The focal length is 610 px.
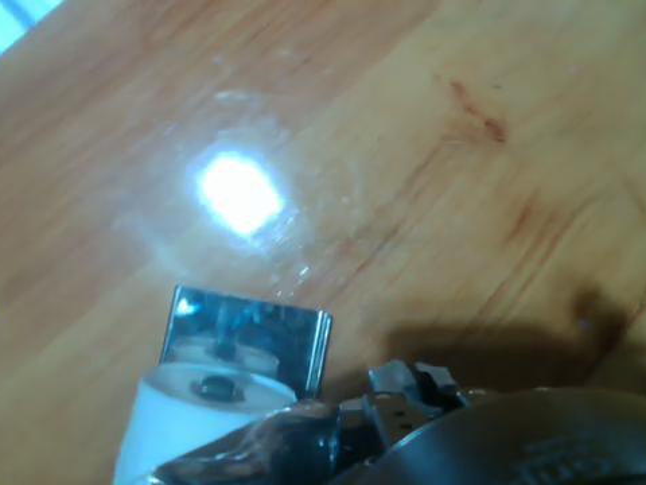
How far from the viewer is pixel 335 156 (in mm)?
394

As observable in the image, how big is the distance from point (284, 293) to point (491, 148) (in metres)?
0.163

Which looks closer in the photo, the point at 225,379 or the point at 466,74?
the point at 225,379

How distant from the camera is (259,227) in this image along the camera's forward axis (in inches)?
15.42

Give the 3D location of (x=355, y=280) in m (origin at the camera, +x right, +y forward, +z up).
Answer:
(0.021, 0.393, -0.025)

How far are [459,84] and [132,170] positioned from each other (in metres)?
0.218

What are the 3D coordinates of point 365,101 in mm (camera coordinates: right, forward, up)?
(27, 396, 91)

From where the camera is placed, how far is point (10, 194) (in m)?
0.387

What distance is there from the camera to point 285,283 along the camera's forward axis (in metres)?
0.391

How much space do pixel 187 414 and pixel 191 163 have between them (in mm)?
176

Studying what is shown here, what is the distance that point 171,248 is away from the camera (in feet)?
1.278

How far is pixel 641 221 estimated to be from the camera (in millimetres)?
400

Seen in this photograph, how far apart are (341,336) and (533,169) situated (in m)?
0.164

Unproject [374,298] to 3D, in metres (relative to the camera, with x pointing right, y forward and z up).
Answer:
(0.033, 0.393, -0.036)

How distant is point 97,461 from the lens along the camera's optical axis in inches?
15.18

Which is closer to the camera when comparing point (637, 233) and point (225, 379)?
point (225, 379)

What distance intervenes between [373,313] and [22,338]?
226 mm

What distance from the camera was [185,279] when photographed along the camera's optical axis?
1.278ft

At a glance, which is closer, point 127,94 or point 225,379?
point 225,379

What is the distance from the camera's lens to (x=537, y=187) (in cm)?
39.8

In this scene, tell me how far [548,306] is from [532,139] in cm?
10.8
